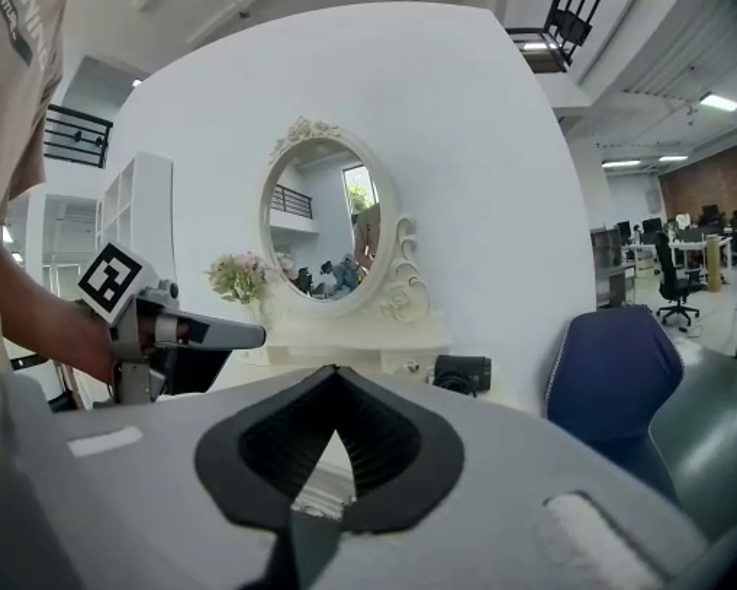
Can you tell how far the surface at [260, 370] is from the camera? Use a full sentence.
The distance from the camera to the surface at [260, 370] is 69.0 centimetres.
Please estimate how far the surface at [260, 370] lies from the surface at [370, 312]. Use a full sentence.
The distance separating the surface at [260, 370] and the surface at [370, 312] is roughly 42.6 centimetres.
Compute the depth of the surface at [536, 316] in camera coordinates. Use a full sentence.
The range from the camera to the surface at [536, 316] is 61.0 centimetres.
Which of the surface at [435, 315] and the surface at [247, 181] is the camera farther from? Use a full sentence.
Checking the surface at [435, 315] against the surface at [247, 181], the farther from the camera turns out to be the surface at [247, 181].
Depth to the surface at [367, 223], please. Use a full sentence.
The surface at [367, 223] appears at a camera distance of 67.4 centimetres.
